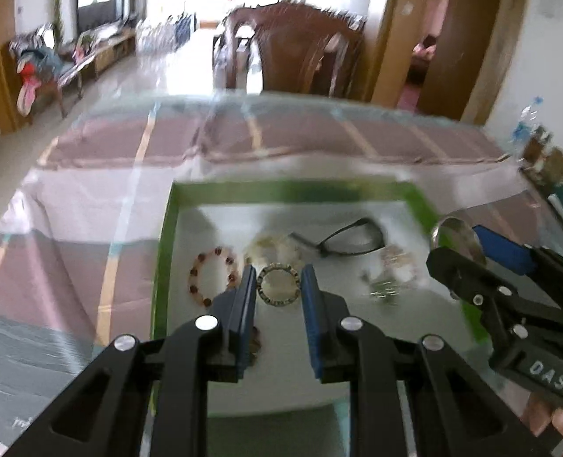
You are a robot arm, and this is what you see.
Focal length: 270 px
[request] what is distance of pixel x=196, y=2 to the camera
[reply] 3.63 metres
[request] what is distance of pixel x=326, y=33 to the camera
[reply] 0.72 metres
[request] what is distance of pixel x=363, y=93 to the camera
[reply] 2.04 metres
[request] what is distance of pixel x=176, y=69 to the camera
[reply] 2.81 metres
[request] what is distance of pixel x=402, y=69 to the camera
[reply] 1.76 metres
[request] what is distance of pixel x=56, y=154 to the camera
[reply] 0.35 metres
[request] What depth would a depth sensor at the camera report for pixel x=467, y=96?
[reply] 2.14 metres
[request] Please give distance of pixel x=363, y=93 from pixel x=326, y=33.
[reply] 1.52 metres
